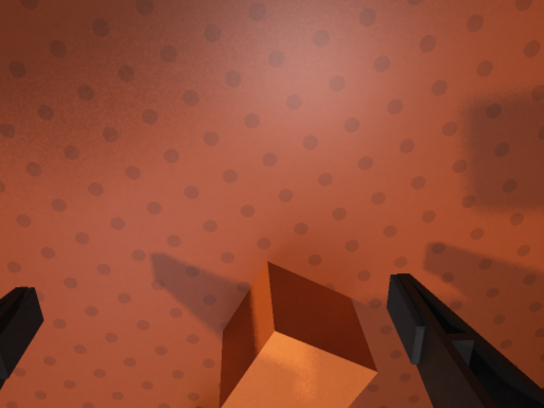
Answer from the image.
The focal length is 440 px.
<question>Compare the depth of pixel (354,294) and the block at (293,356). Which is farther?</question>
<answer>pixel (354,294)</answer>
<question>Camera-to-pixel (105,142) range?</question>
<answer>about 5 inches</answer>
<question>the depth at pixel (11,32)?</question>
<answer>about 4 inches</answer>
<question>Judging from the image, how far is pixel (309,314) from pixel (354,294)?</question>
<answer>about 1 inch</answer>
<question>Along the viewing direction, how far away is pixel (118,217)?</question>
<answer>about 5 inches</answer>
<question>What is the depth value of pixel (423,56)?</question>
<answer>about 5 inches</answer>
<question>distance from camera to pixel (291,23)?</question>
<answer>about 5 inches</answer>
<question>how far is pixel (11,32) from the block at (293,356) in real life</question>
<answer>about 4 inches</answer>
